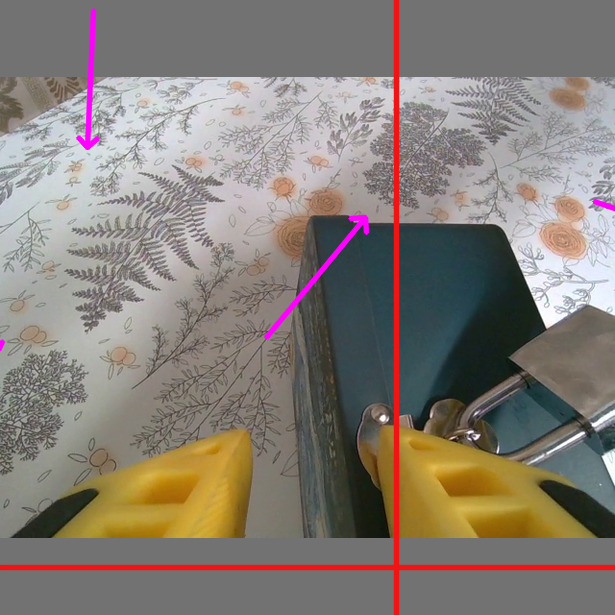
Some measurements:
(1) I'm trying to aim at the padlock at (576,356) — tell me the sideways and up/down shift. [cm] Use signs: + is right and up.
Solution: (6.4, 2.1)
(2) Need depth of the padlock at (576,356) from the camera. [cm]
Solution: 9.1
